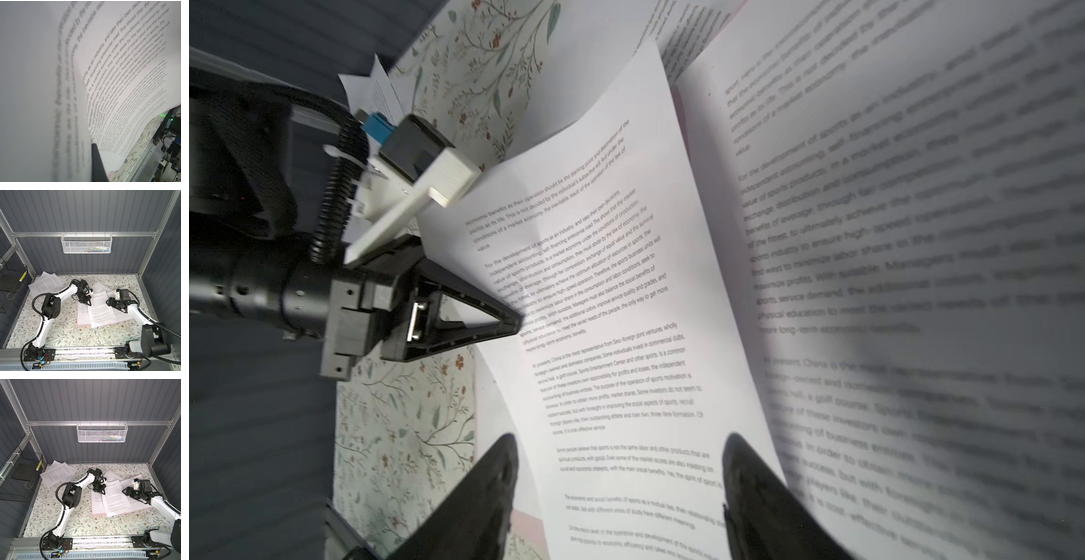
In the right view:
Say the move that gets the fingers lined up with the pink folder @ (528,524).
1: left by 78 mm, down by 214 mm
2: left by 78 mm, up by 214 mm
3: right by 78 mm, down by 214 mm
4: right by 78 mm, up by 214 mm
1
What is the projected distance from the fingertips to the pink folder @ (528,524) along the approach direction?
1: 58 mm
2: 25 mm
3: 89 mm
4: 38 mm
3
